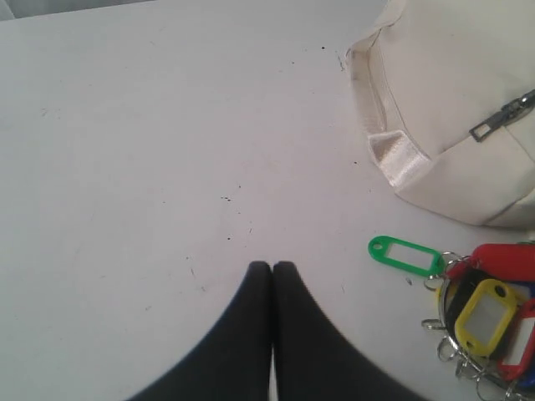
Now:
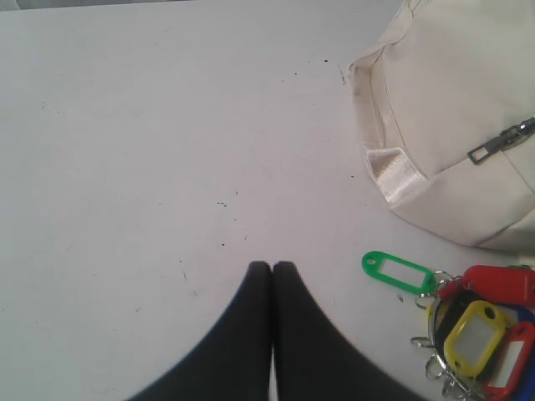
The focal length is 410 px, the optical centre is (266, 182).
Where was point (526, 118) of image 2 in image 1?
[527, 90]
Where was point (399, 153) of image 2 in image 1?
[400, 136]
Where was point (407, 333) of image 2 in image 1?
[417, 316]
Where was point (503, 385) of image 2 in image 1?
[517, 363]
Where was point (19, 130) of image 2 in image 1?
[21, 138]
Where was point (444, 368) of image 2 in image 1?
[456, 349]
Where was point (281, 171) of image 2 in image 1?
[283, 162]
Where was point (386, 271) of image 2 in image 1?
[393, 256]
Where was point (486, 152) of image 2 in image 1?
[488, 128]
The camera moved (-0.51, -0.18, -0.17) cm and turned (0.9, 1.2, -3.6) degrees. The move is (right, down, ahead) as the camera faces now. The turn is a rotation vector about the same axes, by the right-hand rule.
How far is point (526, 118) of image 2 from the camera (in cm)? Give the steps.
Same point in image 1: (527, 90)
Lens distortion: small
Corrected for the turn = (527, 90) rotated by (-0.9, -1.2, 3.6) degrees = (519, 114)
Parallax in x = 519 - 526 = -7 px, too small to triangulate
Depth by eye ≈ 25.0 cm
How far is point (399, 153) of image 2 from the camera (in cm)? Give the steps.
Same point in image 1: (400, 136)
Lens distortion: small
Corrected for the turn = (400, 136) rotated by (-0.9, -1.2, 3.6) degrees = (393, 151)
Parallax in x = 393 - 399 = -6 px, too small to triangulate
Depth by eye ≈ 30.4 cm
